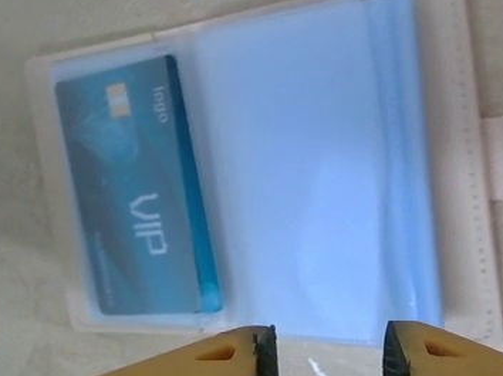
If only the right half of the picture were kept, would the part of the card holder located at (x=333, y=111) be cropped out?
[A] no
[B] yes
A
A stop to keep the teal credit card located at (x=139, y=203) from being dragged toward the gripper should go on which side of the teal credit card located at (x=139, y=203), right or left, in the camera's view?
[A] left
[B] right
B
